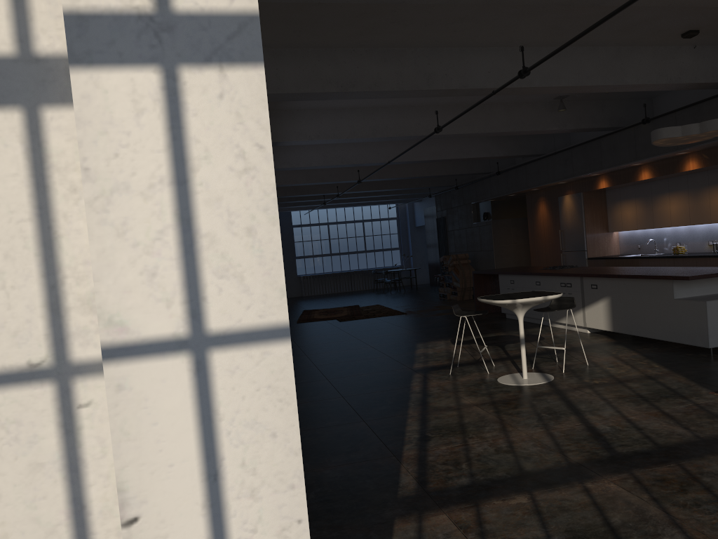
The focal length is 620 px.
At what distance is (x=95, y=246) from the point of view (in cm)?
132

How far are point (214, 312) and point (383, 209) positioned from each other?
25791mm

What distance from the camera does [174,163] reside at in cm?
136

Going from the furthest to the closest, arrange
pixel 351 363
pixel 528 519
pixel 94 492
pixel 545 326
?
pixel 545 326, pixel 351 363, pixel 528 519, pixel 94 492

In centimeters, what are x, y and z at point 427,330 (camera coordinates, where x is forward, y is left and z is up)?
(1185, -80, -90)

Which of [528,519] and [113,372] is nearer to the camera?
[113,372]

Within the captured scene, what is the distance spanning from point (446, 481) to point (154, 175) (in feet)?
11.0

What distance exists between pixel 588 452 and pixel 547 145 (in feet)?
36.1

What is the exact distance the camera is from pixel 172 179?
1355 mm

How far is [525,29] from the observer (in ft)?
23.4

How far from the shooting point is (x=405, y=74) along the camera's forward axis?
7.43 meters

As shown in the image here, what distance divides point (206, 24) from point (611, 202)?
1291cm

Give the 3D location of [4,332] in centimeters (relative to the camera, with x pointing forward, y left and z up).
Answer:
(140, 86, -11)

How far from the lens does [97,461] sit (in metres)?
1.46

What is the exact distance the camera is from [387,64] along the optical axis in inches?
290

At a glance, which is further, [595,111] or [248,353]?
[595,111]

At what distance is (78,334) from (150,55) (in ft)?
2.13

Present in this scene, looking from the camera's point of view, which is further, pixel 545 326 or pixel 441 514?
pixel 545 326

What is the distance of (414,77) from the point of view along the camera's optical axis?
746 cm

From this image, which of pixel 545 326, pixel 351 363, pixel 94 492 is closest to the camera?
pixel 94 492

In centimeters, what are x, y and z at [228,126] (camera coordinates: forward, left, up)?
(138, 35, 35)

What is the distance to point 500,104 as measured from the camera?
35.7 feet

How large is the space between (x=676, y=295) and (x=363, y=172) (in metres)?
9.91
